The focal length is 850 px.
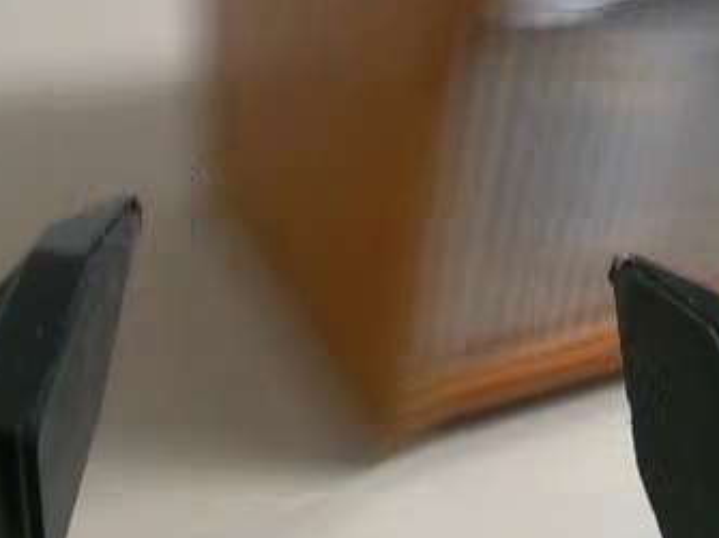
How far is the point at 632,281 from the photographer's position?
0.107m

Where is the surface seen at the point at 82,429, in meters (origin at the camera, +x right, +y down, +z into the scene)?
(-0.027, 0.016, 0.084)

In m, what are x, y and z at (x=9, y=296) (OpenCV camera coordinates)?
(-0.032, 0.003, 0.078)

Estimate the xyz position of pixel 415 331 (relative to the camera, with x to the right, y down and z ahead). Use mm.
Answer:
(12, 13, 185)

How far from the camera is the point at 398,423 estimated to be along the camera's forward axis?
0.649ft

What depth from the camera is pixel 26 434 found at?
6.7 cm

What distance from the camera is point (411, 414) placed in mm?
198

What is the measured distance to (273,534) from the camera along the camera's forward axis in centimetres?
18.2

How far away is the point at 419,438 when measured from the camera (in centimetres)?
20.2

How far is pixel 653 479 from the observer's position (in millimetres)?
98

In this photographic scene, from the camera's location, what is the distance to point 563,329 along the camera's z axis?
208mm

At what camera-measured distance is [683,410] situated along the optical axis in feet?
0.300
